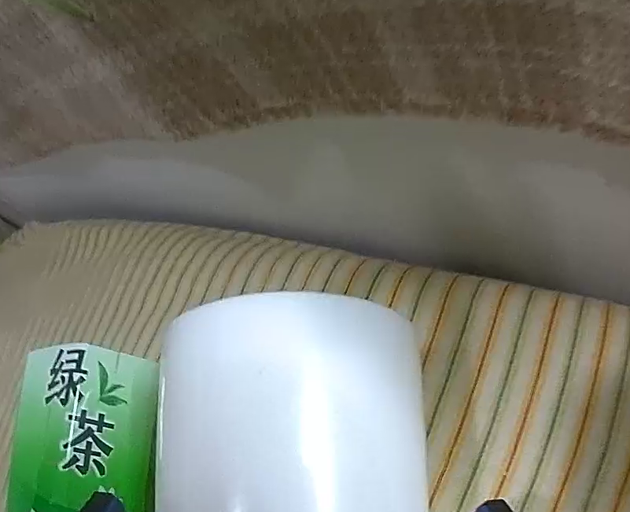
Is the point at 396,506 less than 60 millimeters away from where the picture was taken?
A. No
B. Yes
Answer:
A
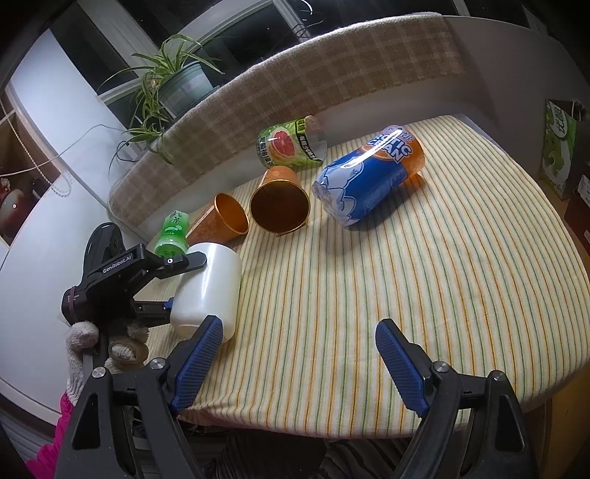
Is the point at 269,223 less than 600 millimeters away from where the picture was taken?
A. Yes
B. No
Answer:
A
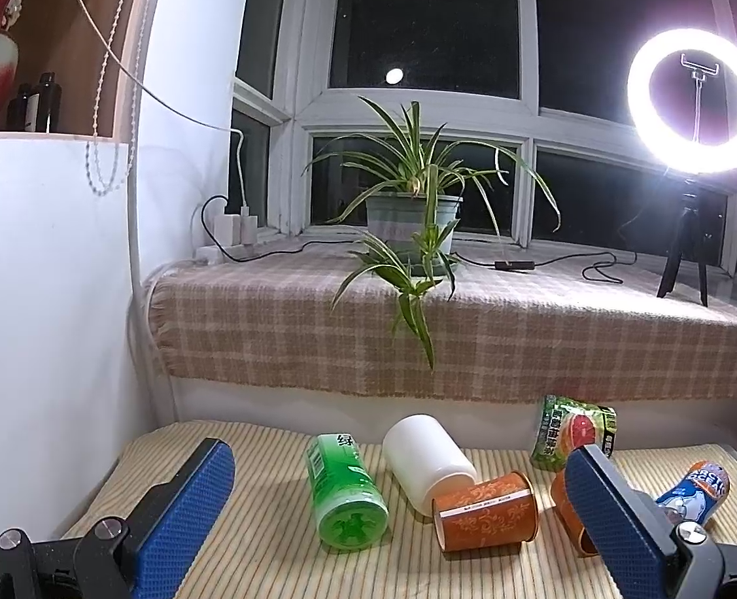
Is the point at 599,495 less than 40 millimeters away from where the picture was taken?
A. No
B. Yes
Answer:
A
